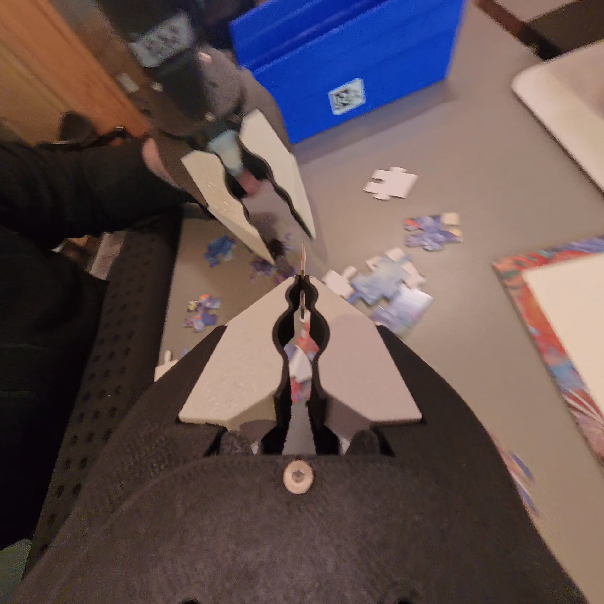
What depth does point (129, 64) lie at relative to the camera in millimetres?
2618

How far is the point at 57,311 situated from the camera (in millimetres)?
297

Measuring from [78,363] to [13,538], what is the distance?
0.596ft

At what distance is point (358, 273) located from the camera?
10.16 inches

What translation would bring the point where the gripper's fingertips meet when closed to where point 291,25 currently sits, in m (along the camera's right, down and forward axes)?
(-0.017, -0.430, 0.256)

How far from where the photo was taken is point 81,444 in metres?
0.258

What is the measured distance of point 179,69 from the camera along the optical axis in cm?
18.4

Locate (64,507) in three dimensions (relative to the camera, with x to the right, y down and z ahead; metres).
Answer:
(-0.219, 0.190, 0.234)

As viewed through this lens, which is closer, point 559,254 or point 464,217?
point 559,254

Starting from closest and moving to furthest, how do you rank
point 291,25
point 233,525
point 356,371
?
point 233,525, point 356,371, point 291,25

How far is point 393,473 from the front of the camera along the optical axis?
0.164 ft

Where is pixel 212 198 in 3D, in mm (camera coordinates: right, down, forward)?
(-68, -78, 192)

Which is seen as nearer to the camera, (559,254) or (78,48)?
(559,254)

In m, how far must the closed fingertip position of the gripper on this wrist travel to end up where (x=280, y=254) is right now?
0.158

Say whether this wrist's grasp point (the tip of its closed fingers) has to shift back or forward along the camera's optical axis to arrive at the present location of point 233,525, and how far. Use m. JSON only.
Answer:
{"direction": "back", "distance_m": 0.109}

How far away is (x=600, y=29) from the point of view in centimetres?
28.3

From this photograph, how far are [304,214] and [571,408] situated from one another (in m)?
0.223

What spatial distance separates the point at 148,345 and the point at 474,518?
1.077 ft

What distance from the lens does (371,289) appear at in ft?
0.792

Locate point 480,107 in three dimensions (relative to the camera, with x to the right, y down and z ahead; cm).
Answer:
(20.7, -22.6, 29.5)

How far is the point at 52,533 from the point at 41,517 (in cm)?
2.4

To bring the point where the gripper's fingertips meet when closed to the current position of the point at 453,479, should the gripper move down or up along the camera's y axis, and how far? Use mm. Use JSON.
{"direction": "down", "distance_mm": 52}

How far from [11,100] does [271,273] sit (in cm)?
66.1

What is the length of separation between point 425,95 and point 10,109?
76.5cm

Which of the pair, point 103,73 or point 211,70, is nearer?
point 211,70

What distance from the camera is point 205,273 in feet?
1.090

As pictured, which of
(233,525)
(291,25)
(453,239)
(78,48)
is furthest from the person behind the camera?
(78,48)
